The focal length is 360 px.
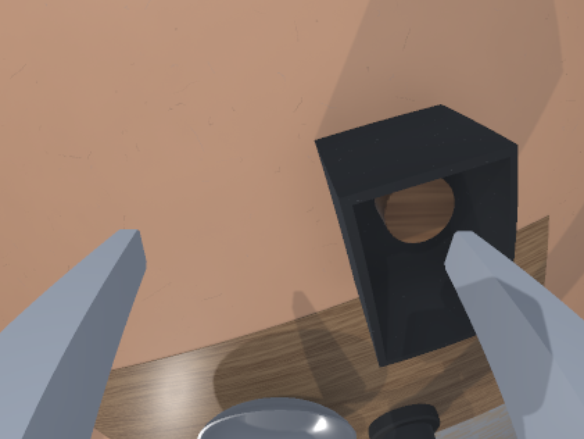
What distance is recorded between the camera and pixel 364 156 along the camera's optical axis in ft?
0.536

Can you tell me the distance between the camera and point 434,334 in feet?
0.633

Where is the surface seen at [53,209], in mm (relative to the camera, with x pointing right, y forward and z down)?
(-170, 214, -8)

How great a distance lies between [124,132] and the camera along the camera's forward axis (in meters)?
0.193

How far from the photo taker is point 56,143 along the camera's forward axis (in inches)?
7.54

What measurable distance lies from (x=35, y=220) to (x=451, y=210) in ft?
0.949

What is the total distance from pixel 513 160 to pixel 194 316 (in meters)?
0.242

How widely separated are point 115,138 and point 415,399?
1.277 feet

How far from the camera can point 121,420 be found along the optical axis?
354mm

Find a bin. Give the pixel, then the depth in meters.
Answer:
[418,270], 0.244 meters

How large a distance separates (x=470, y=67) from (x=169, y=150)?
191 mm

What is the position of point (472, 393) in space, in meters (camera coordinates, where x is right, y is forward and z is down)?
(0.225, 0.364, 0.212)

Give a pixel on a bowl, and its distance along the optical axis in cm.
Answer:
(276,435), 36.5 cm

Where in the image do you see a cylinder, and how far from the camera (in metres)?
[418, 210], 0.202 metres

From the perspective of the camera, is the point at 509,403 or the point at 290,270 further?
the point at 290,270

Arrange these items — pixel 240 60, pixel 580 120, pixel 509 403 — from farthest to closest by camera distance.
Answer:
1. pixel 580 120
2. pixel 240 60
3. pixel 509 403

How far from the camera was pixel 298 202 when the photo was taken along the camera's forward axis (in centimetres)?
22.4

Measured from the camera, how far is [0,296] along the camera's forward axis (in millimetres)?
252

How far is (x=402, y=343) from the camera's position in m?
0.195
